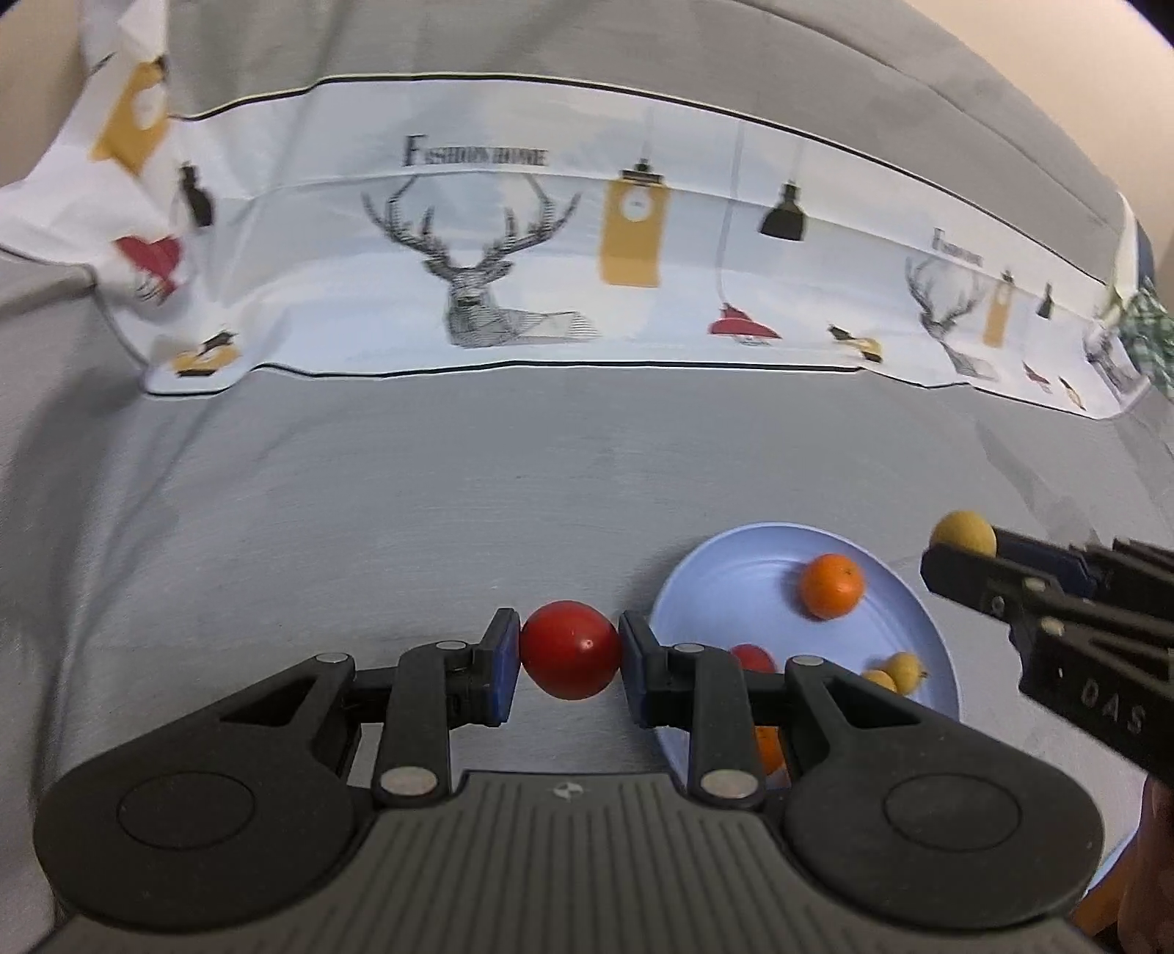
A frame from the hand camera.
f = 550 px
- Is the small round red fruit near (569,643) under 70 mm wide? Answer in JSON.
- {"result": true}
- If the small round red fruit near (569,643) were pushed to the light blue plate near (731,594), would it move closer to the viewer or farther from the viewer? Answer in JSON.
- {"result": "farther"}
